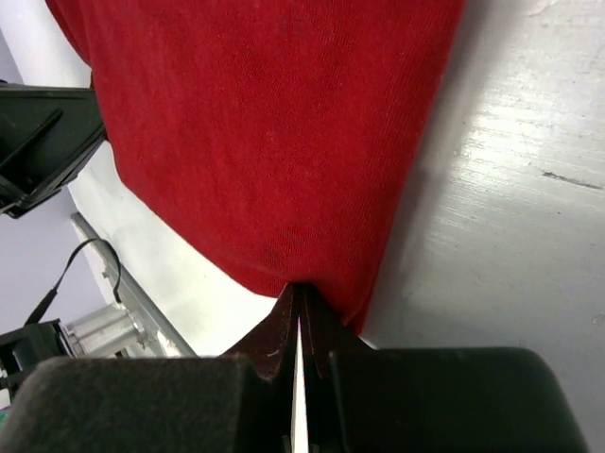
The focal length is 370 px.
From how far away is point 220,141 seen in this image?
0.154 m

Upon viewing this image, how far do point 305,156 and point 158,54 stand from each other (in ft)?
0.315

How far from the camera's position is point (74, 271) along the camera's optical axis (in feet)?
2.559

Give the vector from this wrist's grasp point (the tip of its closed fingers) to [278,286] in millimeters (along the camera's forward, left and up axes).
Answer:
(10, 8, -1)

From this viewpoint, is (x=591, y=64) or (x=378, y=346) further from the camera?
(x=378, y=346)

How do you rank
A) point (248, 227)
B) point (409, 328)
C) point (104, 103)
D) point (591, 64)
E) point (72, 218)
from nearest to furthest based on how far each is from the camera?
point (591, 64) < point (409, 328) < point (248, 227) < point (104, 103) < point (72, 218)

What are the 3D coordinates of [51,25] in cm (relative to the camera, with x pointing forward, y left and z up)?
(32.8, 21.9, 17.9)

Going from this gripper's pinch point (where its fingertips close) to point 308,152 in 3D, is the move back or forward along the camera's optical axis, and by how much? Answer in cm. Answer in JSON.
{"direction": "back", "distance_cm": 2.9}

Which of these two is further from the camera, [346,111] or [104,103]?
[104,103]

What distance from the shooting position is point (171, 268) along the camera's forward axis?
0.331 meters

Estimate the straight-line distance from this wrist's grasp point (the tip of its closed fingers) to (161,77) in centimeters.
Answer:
11.5

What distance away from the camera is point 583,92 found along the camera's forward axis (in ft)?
0.220

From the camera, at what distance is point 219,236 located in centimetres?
18.1

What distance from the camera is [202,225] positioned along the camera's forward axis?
192mm

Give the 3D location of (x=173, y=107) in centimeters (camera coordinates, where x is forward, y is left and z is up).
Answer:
(17.4, 6.0, 5.7)

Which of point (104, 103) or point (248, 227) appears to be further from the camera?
point (104, 103)

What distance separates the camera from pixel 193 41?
14.2cm

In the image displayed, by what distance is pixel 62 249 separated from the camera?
2.449 feet

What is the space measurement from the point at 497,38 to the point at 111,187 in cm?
39.3

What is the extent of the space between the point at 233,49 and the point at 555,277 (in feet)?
0.382

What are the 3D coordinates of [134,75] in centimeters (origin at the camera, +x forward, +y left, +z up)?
(19.3, 8.6, 7.9)

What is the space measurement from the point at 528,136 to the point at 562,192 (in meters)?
0.013

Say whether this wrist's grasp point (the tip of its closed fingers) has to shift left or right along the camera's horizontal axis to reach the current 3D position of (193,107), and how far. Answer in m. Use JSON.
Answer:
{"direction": "left", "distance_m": 0.045}

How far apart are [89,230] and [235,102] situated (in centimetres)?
57.1

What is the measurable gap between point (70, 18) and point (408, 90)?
251 millimetres

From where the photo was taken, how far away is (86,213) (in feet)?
1.890

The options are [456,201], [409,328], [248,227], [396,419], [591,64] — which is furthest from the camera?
[248,227]
